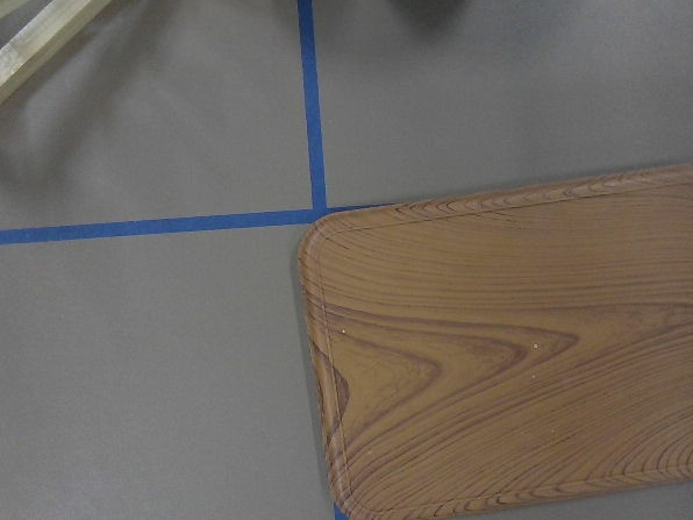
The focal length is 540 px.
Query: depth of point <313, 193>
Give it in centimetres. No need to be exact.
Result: ~38 cm
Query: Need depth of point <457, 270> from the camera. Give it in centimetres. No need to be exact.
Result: ~37 cm
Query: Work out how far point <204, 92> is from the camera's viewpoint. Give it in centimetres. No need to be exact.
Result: ~38 cm
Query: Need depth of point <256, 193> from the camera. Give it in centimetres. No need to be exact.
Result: ~38 cm
